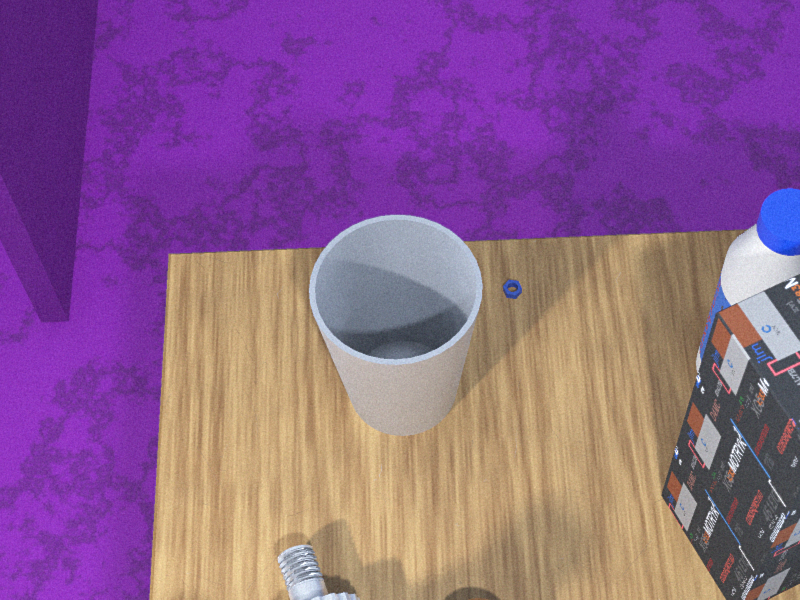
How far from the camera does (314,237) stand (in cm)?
199.1

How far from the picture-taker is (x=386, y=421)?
0.823m

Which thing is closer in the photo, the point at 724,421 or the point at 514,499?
the point at 724,421

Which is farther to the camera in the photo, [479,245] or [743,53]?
[743,53]

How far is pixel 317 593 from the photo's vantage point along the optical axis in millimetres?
765

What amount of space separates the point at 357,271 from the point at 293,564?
0.157 metres

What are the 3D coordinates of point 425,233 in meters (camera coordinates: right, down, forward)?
(0.013, -0.034, 0.785)

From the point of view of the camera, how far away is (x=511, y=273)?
892mm

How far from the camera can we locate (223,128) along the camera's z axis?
6.837 feet

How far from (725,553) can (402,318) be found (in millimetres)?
219

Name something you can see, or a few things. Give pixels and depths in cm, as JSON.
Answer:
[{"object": "nut", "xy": [514, 285], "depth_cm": 88.5}]

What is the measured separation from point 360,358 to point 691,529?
0.663 feet

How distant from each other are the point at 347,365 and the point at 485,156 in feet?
4.295

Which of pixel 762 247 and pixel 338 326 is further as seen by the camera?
pixel 338 326

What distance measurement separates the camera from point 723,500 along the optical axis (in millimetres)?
730

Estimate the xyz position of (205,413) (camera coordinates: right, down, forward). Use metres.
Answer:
(-0.110, 0.064, 0.854)

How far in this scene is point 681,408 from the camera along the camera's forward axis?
0.845 meters

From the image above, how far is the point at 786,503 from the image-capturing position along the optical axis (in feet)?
2.157
